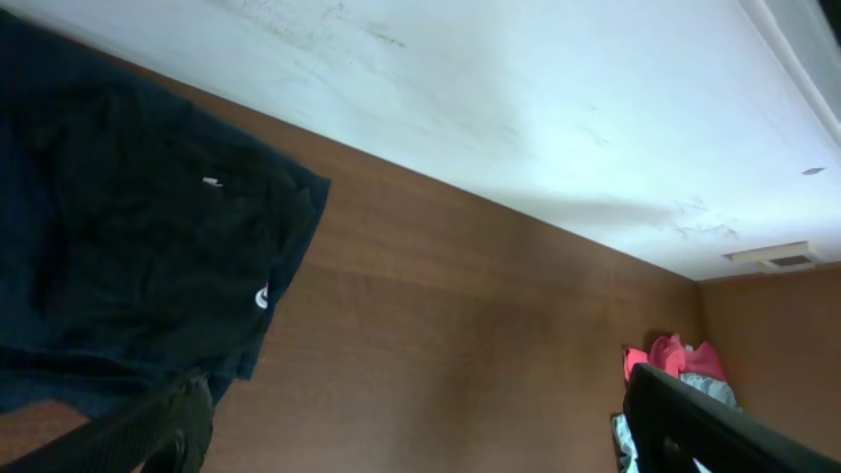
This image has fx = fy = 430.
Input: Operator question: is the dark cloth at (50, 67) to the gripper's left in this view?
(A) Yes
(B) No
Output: (A) Yes
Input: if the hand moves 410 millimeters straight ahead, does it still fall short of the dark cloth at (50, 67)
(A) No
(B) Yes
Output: (A) No
